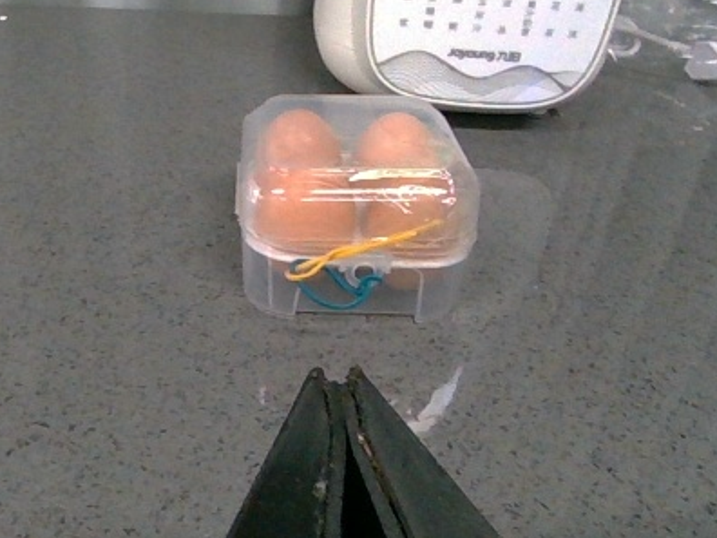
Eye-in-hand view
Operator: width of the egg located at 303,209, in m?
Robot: 0.041
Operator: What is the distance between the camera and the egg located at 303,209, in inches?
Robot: 11.3
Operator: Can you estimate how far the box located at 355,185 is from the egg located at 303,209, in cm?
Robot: 2.3
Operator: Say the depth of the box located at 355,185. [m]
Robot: 0.287
